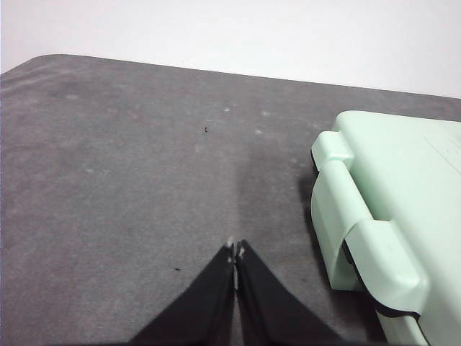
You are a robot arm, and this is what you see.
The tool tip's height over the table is 0.114m.
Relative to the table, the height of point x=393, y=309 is 0.059m.
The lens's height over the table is 0.207m.
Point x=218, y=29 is 0.080m above the table.
